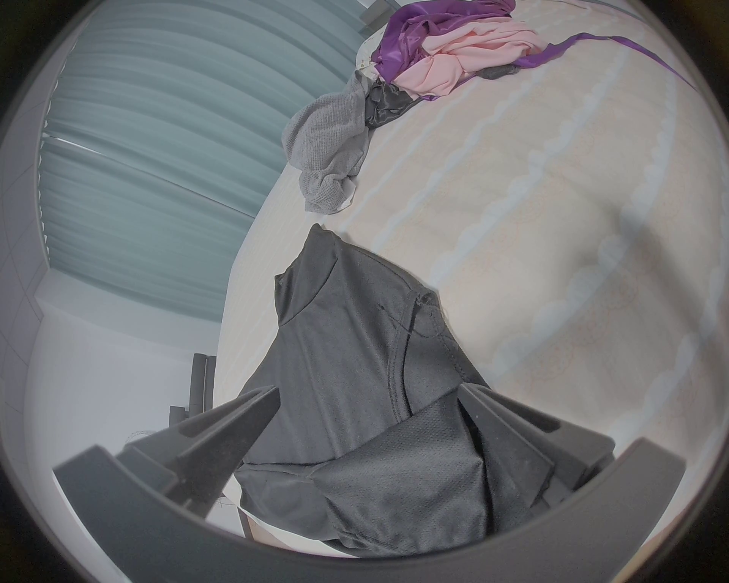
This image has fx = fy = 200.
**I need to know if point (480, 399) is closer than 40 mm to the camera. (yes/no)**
No

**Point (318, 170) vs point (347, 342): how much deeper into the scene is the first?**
About 60 mm

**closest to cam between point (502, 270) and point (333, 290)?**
Point (502, 270)

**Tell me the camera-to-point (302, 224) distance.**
About 384 mm

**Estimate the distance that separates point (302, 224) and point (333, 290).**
About 229 mm

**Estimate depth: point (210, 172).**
About 1034 mm

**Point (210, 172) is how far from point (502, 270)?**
About 1706 mm

